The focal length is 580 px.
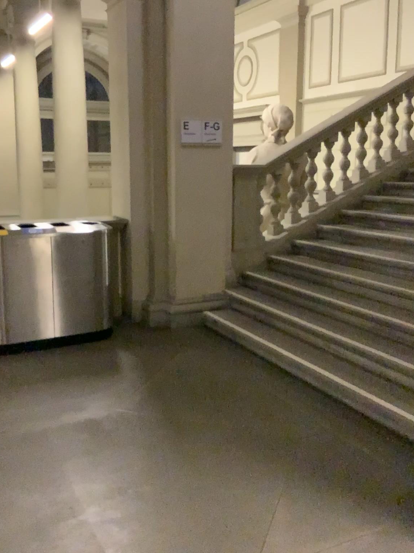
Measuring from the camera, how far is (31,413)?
359 centimetres

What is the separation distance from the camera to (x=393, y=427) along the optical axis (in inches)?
129

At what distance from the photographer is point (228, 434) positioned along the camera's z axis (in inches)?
132

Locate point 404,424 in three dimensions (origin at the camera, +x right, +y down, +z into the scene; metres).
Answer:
(1.07, 0.80, 3.22)

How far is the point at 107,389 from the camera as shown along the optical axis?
399 cm

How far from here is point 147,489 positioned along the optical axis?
2790 millimetres

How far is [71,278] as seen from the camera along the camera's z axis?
16.0ft

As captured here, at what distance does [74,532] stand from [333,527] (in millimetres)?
1097

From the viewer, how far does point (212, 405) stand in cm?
375

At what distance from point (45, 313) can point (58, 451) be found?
6.18 ft

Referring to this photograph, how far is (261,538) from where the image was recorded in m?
2.45

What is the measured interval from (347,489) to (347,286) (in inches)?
96.9

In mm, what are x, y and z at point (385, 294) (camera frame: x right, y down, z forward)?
(1432, 143, 4697)

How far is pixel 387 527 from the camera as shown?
8.31 ft

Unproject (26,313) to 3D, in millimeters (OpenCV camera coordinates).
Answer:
(-1487, 303, 4732)

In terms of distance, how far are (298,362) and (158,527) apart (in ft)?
6.29
